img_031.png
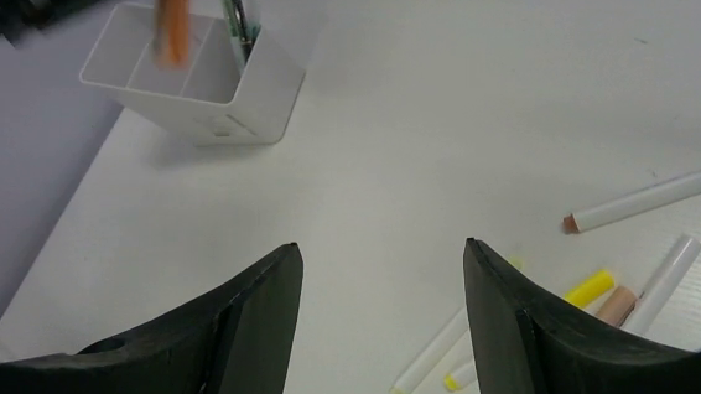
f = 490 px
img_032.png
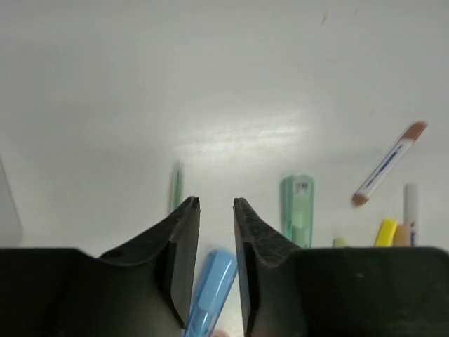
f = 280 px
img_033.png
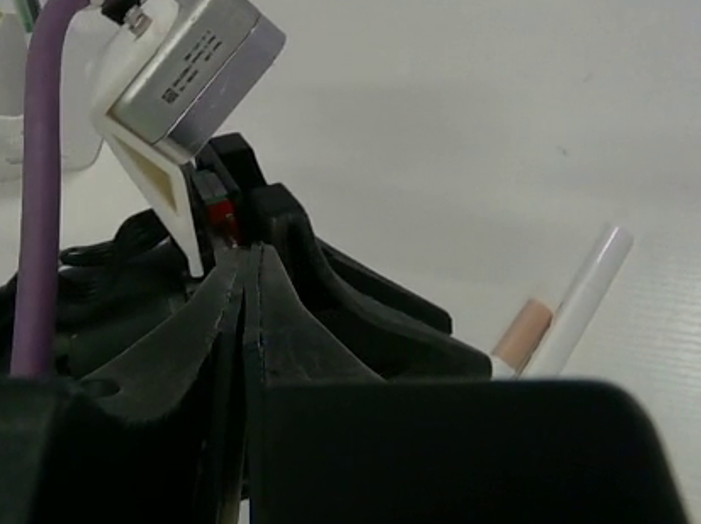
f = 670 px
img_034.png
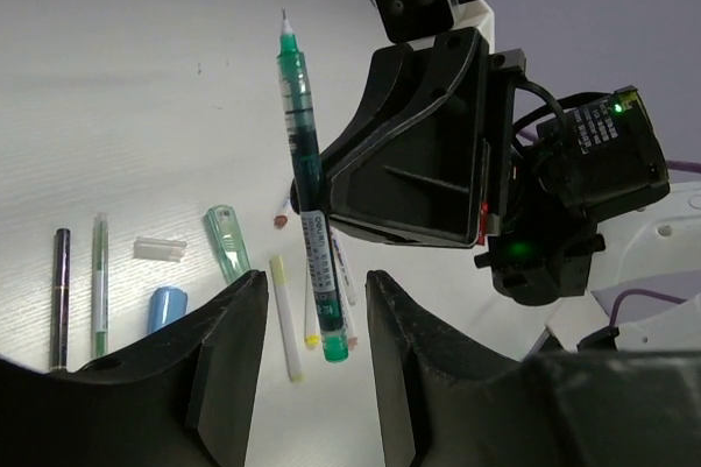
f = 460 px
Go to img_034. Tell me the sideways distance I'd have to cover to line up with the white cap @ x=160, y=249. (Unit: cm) left by 14.2cm
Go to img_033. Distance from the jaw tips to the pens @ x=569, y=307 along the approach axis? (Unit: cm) ~5.6cm
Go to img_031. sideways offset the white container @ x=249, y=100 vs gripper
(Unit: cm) left by 13.0cm
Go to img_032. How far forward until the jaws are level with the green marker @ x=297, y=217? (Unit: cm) ~4.3cm
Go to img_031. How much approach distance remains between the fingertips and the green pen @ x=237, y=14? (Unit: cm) ~32.6cm
